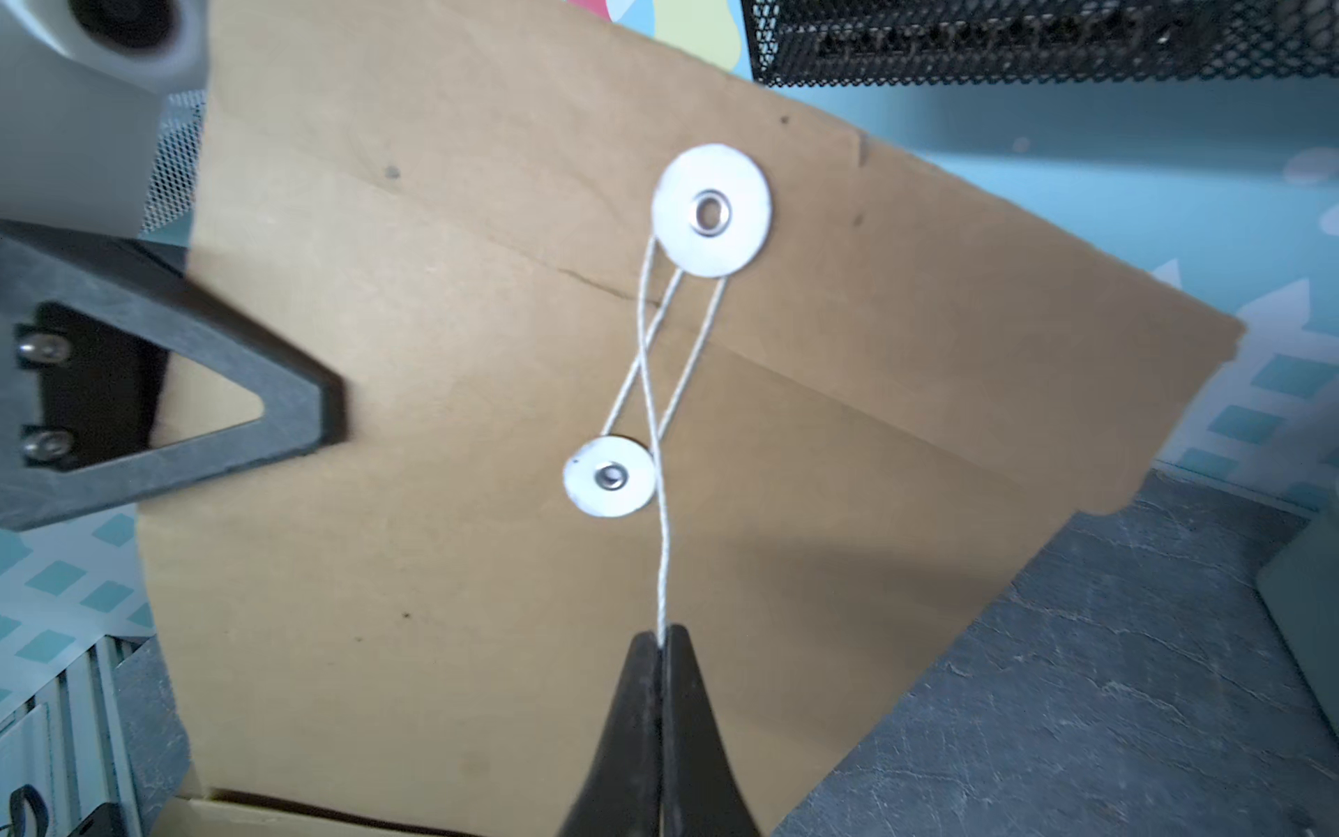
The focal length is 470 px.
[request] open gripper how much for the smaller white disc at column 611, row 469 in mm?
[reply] About 23 millimetres, judging by the image.
